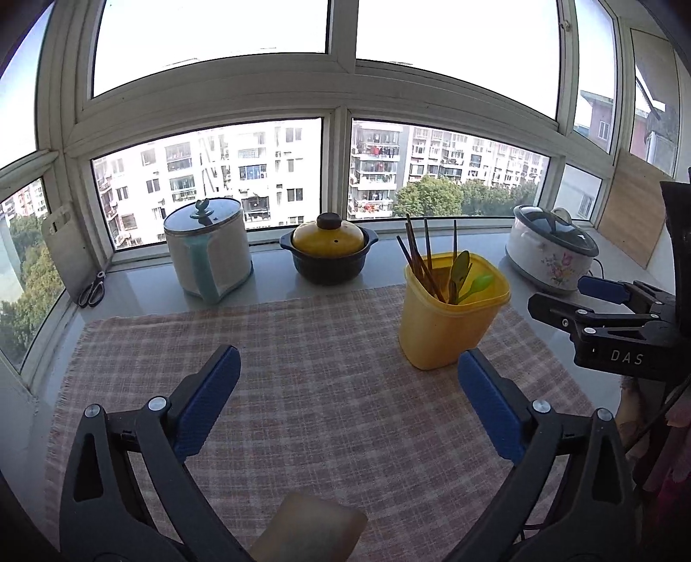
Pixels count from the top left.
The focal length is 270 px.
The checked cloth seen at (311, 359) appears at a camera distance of 384 mm.
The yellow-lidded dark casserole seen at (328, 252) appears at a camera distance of 487 mm.
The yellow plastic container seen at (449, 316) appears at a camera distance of 285 mm.
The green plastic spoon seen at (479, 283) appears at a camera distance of 365 mm.
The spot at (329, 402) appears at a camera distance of 325 mm.
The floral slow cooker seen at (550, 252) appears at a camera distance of 484 mm.
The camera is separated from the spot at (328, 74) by 437 mm.
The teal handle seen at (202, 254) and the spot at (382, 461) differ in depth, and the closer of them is the spot at (382, 461).
